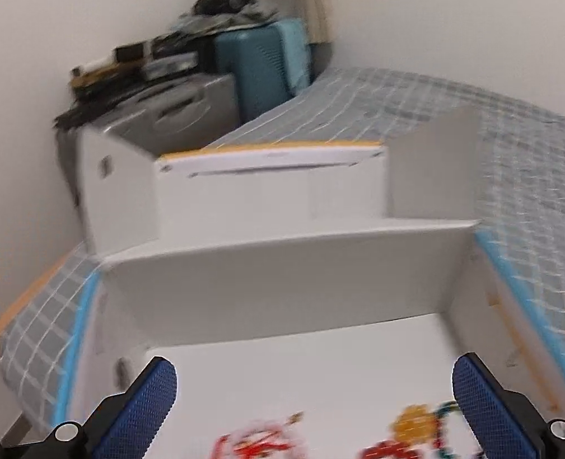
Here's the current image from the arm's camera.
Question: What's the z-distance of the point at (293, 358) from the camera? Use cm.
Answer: 31.3

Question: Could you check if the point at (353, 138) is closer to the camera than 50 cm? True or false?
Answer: False.

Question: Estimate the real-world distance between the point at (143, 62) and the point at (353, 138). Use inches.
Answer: 22.3

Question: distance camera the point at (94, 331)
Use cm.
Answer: 22.6

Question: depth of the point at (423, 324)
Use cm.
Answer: 33.4

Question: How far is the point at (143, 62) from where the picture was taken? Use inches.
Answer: 30.0

